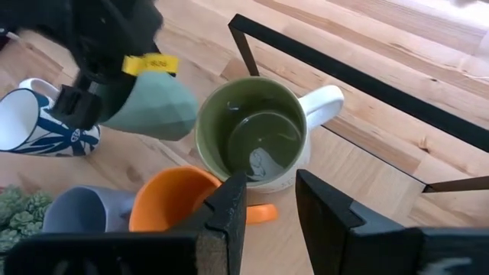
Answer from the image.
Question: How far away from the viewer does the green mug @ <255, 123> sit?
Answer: 29.4 centimetres from the camera.

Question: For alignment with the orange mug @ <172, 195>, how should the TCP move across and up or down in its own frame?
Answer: Shift 8.5 centimetres to the left and 8.0 centimetres down.

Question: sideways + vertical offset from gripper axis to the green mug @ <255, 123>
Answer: The alignment correction needed for the green mug @ <255, 123> in the end effector's frame is 0.4 centimetres to the left and 3.2 centimetres down.

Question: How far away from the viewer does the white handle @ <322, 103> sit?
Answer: 20.6 centimetres from the camera.

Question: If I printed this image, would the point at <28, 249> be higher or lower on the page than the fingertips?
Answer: The point at <28, 249> is lower in the image.

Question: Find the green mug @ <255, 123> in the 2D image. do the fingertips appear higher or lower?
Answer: The fingertips are lower in the 2D image.

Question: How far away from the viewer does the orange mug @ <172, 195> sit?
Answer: 23.9 centimetres from the camera.

